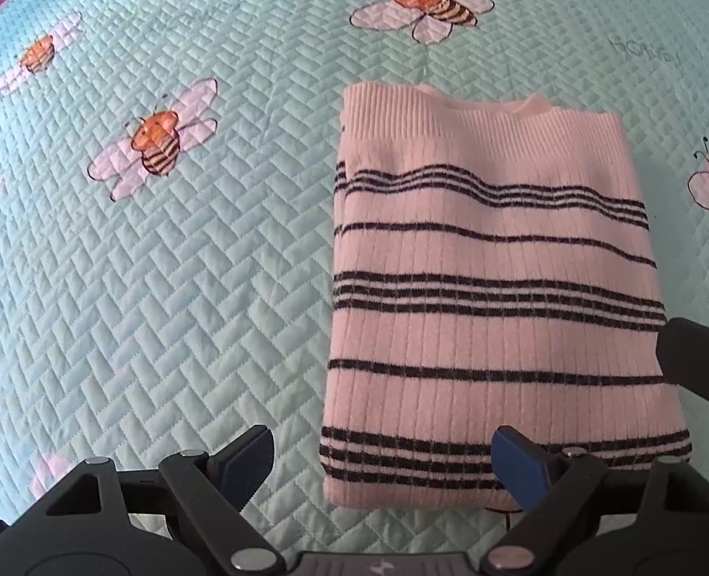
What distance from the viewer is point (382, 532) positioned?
216 millimetres

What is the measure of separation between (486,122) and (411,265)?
156 mm

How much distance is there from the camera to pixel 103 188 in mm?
331

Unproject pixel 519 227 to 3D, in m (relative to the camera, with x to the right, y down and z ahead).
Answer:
(0.098, -0.038, 0.247)

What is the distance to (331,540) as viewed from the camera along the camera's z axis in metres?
0.215

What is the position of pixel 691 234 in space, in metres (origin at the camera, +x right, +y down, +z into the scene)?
(0.284, -0.053, 0.287)

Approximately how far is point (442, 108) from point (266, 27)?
23.8cm

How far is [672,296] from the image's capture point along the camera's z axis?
26.5 cm

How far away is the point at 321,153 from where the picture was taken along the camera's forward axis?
326 millimetres

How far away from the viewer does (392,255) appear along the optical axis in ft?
0.780

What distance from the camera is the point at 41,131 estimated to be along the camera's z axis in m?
0.376

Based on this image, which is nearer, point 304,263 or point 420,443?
point 420,443

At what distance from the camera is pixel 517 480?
10.5cm

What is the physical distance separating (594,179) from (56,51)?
0.685m

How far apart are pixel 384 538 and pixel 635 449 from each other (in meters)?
0.146

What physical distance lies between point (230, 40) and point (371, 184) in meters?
0.279

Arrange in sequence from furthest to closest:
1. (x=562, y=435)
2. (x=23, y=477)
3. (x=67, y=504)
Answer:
(x=23, y=477) → (x=562, y=435) → (x=67, y=504)

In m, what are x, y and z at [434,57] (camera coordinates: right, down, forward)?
(0.073, -0.224, 0.373)

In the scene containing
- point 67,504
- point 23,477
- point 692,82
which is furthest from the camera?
point 692,82

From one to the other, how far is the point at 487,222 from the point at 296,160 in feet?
0.508

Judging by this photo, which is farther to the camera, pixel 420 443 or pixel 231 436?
pixel 231 436

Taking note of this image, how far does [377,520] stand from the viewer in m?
0.219

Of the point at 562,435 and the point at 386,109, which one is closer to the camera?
the point at 562,435
